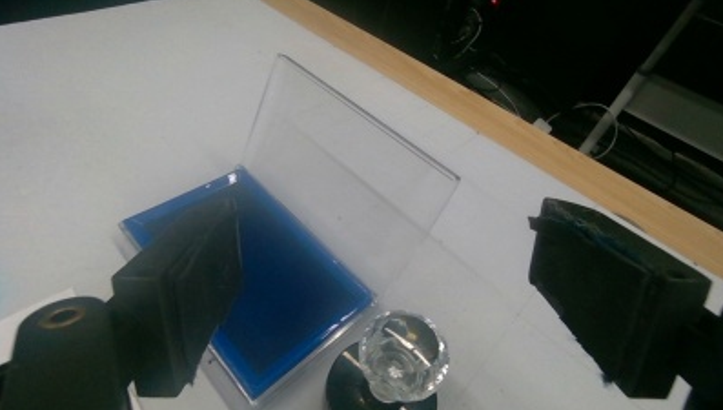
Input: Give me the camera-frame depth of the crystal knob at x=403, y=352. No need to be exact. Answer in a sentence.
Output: The camera sees the crystal knob at x=403, y=352 at a depth of 15 cm.
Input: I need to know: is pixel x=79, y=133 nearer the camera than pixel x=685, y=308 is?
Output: No.
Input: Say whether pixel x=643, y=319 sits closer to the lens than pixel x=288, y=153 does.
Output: Yes.
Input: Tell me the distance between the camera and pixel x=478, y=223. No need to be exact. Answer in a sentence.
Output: As far as I can tell, pixel x=478, y=223 is 30 cm from the camera.
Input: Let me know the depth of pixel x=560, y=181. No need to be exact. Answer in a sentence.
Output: Along the camera's viewing axis, pixel x=560, y=181 is 35 cm out.
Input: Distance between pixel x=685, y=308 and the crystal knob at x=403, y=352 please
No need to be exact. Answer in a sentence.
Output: The 3D distance between pixel x=685, y=308 and the crystal knob at x=403, y=352 comes to 10 cm.
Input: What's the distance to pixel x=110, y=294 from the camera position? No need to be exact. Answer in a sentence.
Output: In camera coordinates, pixel x=110, y=294 has a depth of 22 cm.
